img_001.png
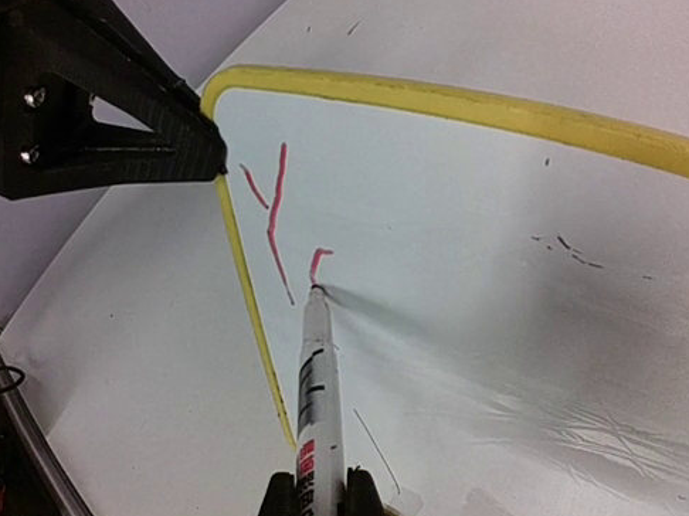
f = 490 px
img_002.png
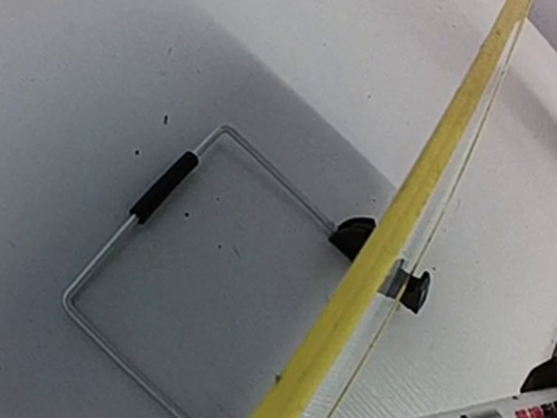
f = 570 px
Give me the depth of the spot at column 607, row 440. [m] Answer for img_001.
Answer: 0.114
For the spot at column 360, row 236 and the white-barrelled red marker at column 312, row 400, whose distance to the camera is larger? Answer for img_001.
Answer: spot at column 360, row 236
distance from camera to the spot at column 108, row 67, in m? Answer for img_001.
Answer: 0.126
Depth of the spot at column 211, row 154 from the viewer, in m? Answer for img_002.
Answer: 0.348
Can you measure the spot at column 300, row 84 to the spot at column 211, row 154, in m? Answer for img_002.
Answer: 0.102
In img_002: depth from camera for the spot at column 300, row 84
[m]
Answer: 0.409
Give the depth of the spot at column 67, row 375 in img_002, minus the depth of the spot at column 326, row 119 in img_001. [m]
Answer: 0.137
